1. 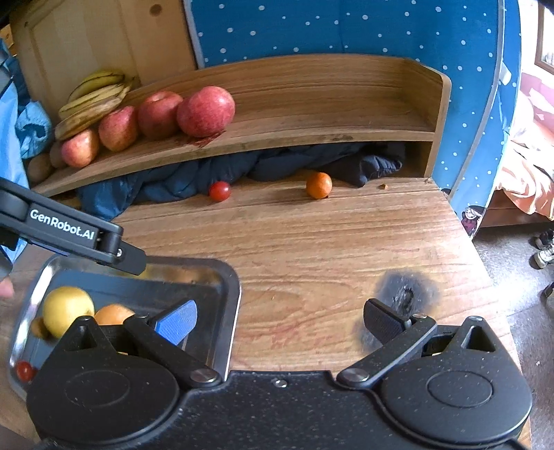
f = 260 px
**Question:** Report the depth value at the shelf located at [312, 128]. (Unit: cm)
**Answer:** 27cm

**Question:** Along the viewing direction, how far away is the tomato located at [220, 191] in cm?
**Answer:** 29cm

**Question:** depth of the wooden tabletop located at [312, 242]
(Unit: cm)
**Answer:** 25cm

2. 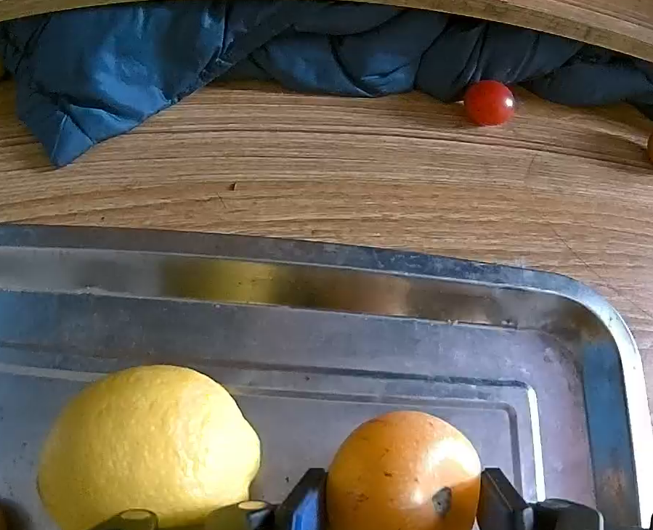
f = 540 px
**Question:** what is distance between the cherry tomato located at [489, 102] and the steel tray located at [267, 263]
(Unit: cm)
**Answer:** 14cm

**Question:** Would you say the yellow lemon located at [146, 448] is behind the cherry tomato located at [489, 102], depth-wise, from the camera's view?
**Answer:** No

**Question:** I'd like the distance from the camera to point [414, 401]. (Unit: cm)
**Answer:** 18cm

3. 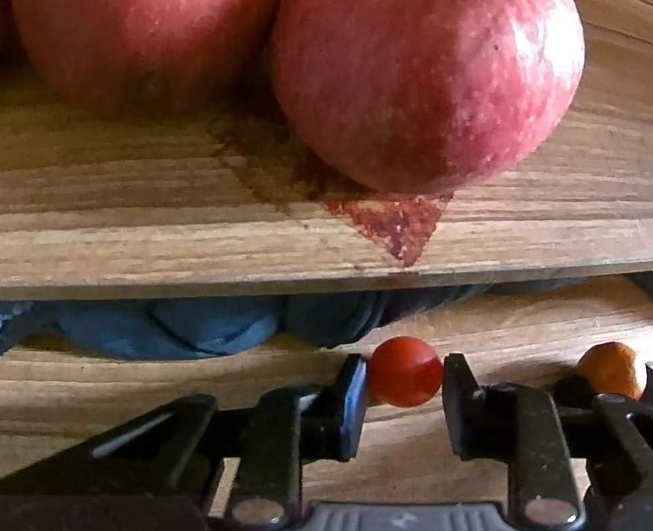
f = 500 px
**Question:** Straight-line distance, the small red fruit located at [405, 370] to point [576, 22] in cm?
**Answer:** 10cm

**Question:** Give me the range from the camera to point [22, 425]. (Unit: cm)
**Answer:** 14cm

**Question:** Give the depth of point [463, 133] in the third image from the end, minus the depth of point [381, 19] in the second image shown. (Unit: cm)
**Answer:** 7cm

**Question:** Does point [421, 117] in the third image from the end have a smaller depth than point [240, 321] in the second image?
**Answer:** No

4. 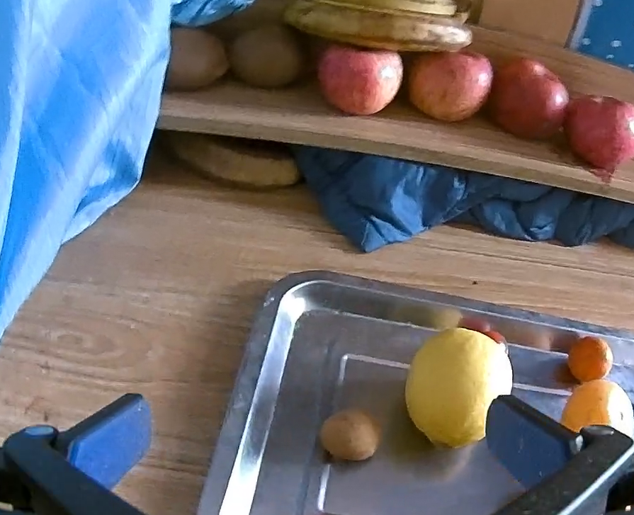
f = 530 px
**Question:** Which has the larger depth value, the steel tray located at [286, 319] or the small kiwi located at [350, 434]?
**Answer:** The steel tray

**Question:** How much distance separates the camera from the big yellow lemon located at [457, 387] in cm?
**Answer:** 24cm

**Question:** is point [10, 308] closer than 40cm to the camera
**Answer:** Yes

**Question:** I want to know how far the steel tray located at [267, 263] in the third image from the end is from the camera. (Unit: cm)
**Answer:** 19cm

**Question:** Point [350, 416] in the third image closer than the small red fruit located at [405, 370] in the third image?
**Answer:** Yes

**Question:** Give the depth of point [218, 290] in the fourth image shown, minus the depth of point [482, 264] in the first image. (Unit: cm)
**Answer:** 13cm

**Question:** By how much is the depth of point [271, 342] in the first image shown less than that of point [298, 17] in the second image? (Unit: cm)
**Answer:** 3cm

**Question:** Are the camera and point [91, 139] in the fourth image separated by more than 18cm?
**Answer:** Yes

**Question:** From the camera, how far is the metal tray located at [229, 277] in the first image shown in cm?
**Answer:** 22cm

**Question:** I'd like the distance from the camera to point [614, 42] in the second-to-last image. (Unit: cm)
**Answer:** 16cm

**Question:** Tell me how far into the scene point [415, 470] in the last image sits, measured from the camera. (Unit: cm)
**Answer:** 25cm

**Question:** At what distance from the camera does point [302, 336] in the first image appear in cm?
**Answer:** 19cm

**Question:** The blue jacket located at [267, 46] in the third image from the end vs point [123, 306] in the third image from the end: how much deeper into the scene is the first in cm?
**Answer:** 5cm

